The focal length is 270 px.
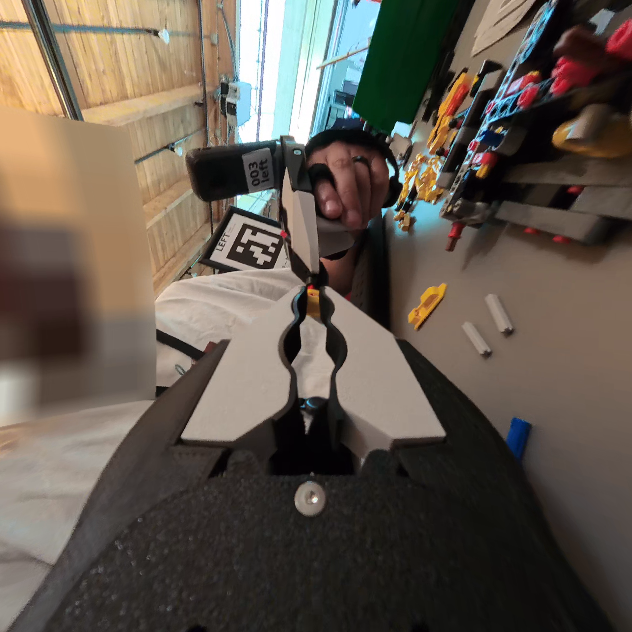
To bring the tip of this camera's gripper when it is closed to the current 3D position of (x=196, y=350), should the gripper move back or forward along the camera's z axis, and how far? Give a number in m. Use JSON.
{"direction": "forward", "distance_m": 0.209}

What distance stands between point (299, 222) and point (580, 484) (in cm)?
18.2

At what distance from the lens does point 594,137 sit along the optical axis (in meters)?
0.075

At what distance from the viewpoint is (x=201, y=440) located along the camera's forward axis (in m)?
0.064

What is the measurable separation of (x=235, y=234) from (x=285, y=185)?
2.336 feet

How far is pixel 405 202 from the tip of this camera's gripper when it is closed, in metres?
0.222

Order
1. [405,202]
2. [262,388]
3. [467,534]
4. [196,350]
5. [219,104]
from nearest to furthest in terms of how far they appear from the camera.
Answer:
[467,534] → [262,388] → [405,202] → [196,350] → [219,104]

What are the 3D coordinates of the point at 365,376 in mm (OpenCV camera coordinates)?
(15, 18, 81)

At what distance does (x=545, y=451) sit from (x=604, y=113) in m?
0.099

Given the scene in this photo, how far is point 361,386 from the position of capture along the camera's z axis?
7.7 centimetres

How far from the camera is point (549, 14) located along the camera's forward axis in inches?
4.25

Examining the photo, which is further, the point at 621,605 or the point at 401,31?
the point at 401,31

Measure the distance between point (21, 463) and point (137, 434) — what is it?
0.325 meters

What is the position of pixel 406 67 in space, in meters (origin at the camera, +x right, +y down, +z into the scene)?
(0.134, -0.366, 0.391)

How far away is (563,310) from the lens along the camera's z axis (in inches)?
3.66

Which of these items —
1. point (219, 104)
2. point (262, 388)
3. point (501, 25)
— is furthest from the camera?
point (219, 104)

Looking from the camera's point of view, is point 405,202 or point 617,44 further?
point 405,202

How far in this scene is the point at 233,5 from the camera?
3746 millimetres

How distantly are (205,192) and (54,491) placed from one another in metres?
0.309

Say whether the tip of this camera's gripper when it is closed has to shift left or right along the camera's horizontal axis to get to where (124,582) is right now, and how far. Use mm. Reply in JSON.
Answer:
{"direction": "left", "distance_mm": 28}

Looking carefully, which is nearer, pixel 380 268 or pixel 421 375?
pixel 421 375

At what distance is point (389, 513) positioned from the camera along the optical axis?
4.8 cm

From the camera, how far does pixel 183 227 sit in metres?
4.989

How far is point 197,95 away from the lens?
398.9cm

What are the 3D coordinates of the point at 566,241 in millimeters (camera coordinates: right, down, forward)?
(89, -26, 94)

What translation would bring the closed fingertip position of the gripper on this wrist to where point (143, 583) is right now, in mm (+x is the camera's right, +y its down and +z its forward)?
(-25, 56, -112)
